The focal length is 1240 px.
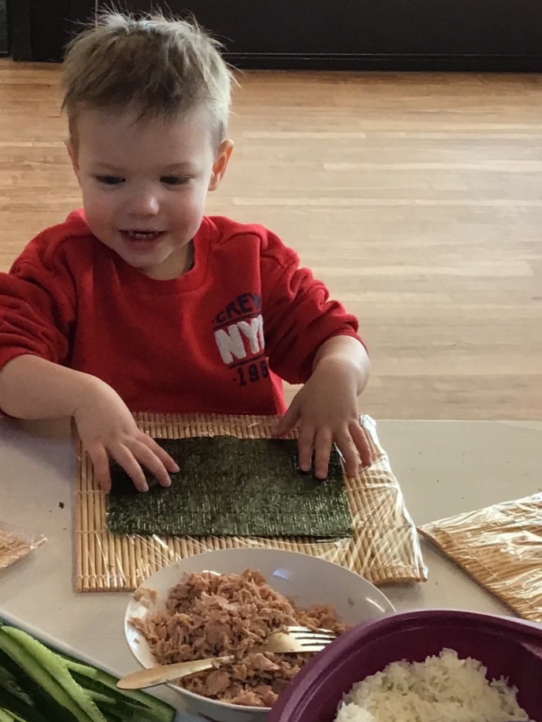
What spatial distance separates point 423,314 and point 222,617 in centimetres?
202

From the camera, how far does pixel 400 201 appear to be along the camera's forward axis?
3.34 m

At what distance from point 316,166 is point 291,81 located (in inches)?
29.7

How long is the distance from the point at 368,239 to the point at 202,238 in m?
1.73

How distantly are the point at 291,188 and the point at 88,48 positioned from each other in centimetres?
207

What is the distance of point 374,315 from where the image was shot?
109 inches

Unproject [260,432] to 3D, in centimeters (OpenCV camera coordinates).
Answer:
(-1, 7, 118)

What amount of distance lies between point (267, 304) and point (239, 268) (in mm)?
53

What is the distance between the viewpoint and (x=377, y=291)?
9.41 feet

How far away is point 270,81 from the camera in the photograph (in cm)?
414

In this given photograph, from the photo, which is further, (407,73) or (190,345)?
(407,73)

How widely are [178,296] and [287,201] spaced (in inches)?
75.6

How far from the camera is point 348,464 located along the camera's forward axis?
3.68 ft

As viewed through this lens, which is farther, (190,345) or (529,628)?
(190,345)

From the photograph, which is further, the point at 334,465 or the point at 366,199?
the point at 366,199

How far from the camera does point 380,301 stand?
283 cm

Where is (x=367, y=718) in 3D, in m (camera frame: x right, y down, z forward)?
(0.05, 0.20, 0.71)

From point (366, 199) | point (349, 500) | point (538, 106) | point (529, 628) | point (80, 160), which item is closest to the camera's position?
point (529, 628)

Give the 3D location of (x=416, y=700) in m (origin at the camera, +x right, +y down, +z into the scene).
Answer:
(0.09, 0.20, 0.73)

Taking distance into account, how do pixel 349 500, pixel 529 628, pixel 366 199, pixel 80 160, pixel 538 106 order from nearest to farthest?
pixel 529 628
pixel 349 500
pixel 80 160
pixel 366 199
pixel 538 106

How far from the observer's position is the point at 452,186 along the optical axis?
343 centimetres

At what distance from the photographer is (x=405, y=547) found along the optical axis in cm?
101

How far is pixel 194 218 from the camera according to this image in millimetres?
1304
